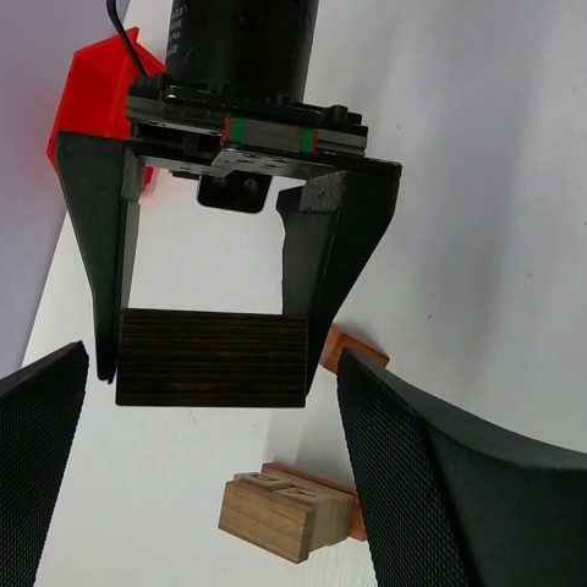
Is the target, the tan blocks, left or right of where the fingers are? Reply in plain English.
With the gripper as reference, the tan blocks sits to the right.
